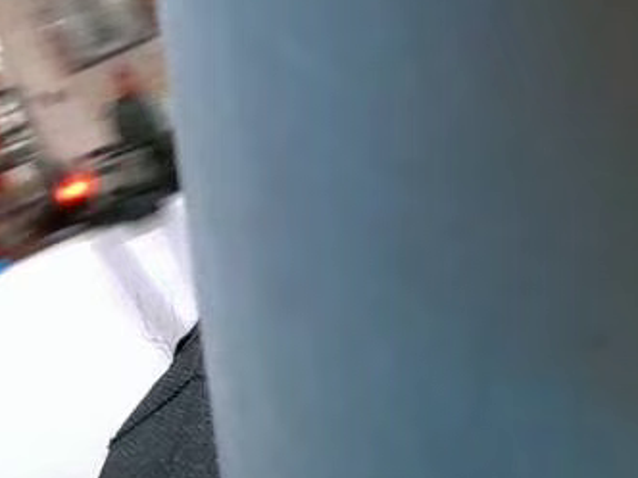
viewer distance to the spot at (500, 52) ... 4 centimetres.
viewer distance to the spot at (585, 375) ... 5 centimetres.
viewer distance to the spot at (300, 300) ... 5 centimetres.
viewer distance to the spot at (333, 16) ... 4 centimetres.
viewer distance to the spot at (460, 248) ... 4 centimetres.
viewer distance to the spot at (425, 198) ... 4 centimetres.
